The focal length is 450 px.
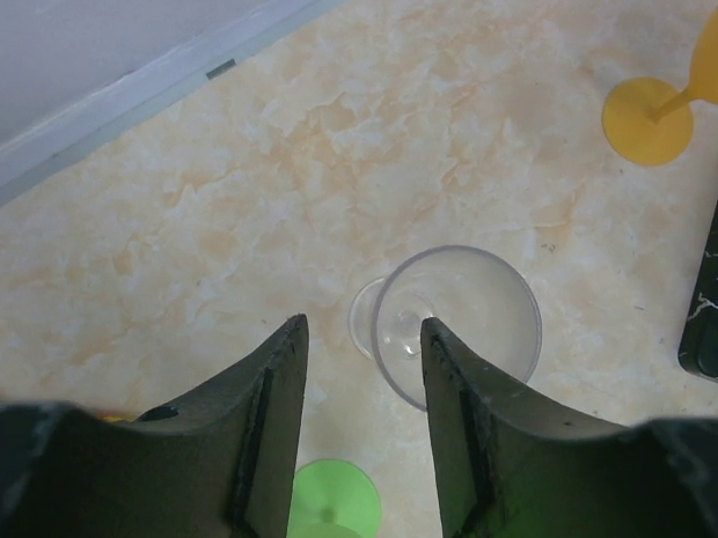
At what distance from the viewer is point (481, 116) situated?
0.365 m

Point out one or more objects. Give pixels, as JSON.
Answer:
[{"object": "clear wine glass", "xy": [473, 306]}]

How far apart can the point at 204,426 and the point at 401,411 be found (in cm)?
29.4

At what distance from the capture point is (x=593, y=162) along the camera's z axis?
363mm

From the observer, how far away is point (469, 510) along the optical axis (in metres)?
0.082

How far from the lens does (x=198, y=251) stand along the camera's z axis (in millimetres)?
350

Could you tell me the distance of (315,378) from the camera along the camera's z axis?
342 mm

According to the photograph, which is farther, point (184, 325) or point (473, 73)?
point (473, 73)

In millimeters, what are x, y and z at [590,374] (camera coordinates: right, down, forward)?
(179, 82, 346)

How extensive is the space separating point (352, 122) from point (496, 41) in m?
0.139

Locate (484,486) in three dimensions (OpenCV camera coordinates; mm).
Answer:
(20, 35, 72)

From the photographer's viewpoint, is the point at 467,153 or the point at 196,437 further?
the point at 467,153

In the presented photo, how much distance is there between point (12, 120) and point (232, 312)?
8.47 inches

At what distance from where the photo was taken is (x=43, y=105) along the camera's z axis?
0.338 m

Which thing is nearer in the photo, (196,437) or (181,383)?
(196,437)

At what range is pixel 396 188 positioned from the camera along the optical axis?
358mm

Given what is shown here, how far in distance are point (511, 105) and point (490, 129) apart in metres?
0.027

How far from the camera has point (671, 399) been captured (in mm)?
346
